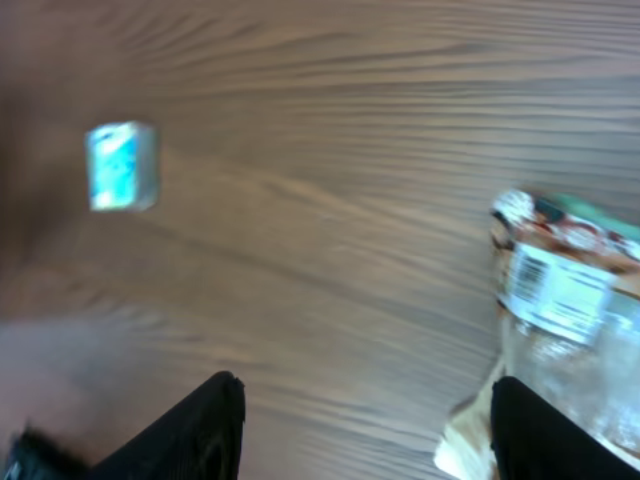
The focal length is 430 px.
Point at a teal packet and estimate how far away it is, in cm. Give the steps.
Position in the image: (119, 142)
Endpoints: (119, 123), (123, 209)
Size in the image = sqrt((123 - 119)**2 + (209 - 123)**2) = 86 px
Real size ~ 7.7 cm
Distance from the camera = focal length * real size / size in the image = 430 * 7.7 / 86 = 38.5 cm
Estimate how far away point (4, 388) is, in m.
0.537
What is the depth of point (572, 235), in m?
0.244
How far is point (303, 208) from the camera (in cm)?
35.3
